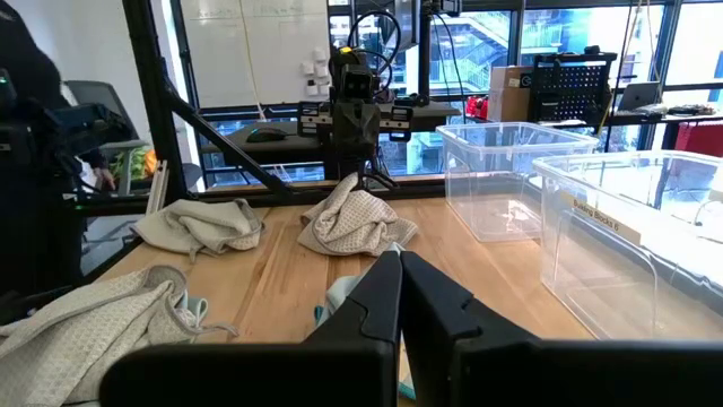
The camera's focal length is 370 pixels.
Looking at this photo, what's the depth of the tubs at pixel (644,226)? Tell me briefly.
Depth: 261 millimeters.
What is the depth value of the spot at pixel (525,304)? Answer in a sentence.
The camera is 405 millimeters from the spot at pixel (525,304).
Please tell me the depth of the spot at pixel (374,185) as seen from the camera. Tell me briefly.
Somewhere near 803 millimeters.
